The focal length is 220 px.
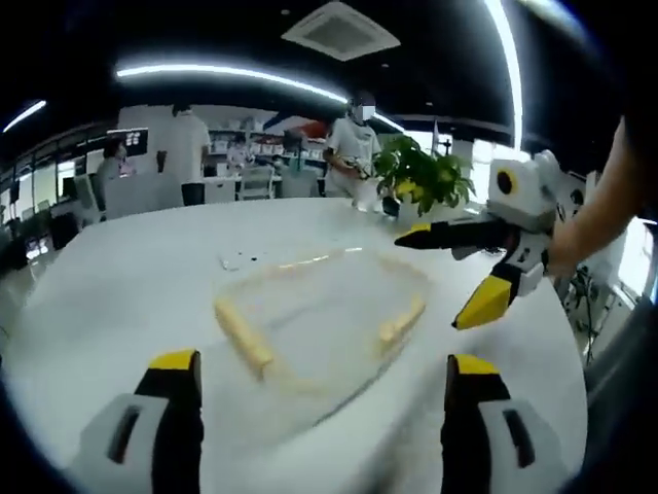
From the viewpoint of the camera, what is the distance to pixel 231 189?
2615 mm

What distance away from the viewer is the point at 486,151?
3781mm

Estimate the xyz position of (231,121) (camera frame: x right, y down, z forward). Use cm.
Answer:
(-222.7, -311.3, 406.9)

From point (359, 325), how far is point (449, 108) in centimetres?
504.5

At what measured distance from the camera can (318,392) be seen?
146mm

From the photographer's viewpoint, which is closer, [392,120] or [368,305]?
[368,305]

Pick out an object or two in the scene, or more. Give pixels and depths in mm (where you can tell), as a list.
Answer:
- potted plant (419, 175): 593 mm
- white table (123, 268)
- clear plastic container (314, 314)

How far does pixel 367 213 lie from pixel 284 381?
0.821m

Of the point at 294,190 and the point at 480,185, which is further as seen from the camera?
the point at 480,185

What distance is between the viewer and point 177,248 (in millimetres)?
353

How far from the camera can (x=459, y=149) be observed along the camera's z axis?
14.369 ft

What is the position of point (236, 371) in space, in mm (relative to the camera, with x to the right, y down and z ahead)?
(-75, 97, 152)

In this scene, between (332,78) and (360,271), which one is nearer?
(360,271)

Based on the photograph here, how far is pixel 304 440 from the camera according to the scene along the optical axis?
4.10 inches

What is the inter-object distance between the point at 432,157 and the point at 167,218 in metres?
0.856

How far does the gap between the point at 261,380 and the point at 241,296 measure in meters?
0.127

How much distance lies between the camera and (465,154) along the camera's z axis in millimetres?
4272

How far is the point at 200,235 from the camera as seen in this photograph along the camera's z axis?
1.428 ft
